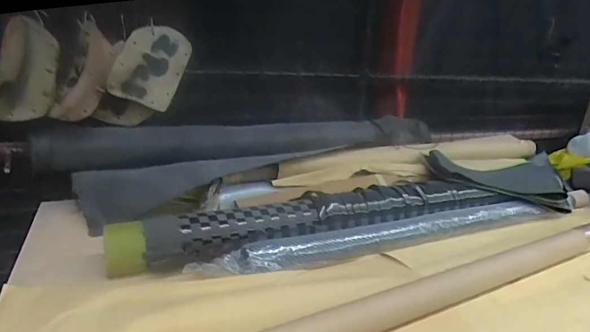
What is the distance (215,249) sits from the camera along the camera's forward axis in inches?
29.98

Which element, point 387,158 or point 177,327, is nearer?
point 177,327

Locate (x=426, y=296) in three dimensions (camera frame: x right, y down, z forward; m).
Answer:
(0.230, 0.228, 0.701)

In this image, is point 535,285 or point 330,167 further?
point 330,167

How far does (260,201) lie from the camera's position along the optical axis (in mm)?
1037

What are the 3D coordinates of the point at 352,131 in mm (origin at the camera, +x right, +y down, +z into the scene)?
(168, -101, 1166)

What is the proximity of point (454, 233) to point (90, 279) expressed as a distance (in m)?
0.812

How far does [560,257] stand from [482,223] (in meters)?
0.188

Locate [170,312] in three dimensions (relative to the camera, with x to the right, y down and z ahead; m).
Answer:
(-0.200, 0.234, 0.639)

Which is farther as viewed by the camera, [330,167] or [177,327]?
[330,167]

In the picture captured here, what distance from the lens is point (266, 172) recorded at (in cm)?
103.7

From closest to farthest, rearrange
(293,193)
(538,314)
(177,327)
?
(177,327) → (538,314) → (293,193)

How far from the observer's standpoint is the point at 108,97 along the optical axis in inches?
36.69

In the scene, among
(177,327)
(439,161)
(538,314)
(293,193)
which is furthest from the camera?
(439,161)

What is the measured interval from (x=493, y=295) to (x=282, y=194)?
0.528 meters

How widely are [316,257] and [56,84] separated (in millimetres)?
673

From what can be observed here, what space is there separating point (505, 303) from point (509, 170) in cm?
61.4

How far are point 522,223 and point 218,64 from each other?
3.148ft

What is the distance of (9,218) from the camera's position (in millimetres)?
1030

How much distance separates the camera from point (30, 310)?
60.8 centimetres

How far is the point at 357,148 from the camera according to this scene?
1.193 meters

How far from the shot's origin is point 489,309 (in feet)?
2.413

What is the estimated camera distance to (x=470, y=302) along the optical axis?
741 mm
